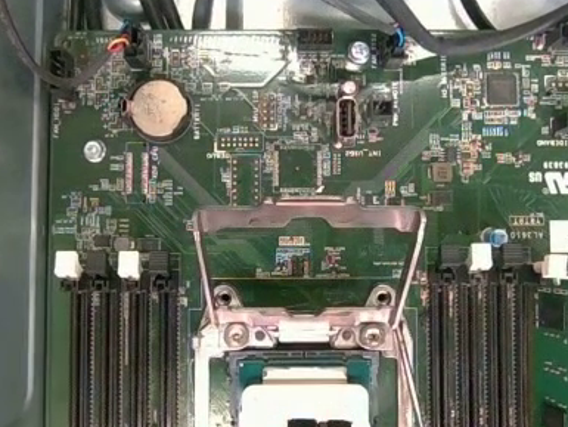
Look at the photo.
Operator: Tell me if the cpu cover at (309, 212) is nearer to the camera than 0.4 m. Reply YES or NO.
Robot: YES
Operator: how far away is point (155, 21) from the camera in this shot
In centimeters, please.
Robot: 22.2 cm or so.
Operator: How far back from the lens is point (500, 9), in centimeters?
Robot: Close to 22.6 cm.
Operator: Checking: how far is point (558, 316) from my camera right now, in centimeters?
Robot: Point (558, 316) sits about 18.5 cm away.
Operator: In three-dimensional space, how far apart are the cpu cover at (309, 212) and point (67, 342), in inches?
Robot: 3.8 in
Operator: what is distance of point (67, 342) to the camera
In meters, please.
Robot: 0.204 m.
